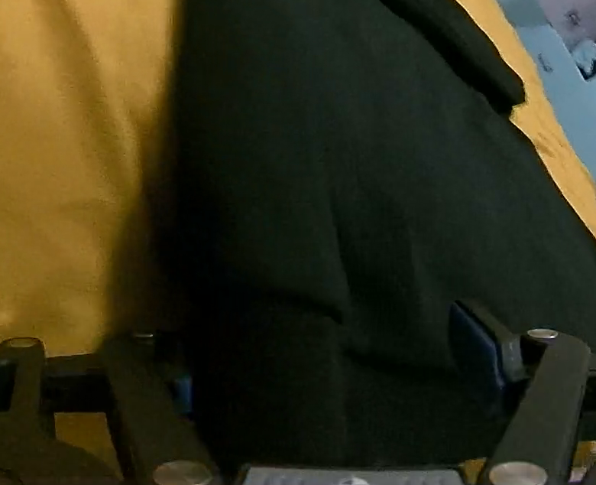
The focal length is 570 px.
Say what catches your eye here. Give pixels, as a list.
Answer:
- black garment [349,123]

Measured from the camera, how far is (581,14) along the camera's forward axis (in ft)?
6.613

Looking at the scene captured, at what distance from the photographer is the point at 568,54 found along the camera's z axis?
1.948 metres

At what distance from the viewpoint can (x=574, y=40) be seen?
212.6cm

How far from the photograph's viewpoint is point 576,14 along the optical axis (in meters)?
2.014
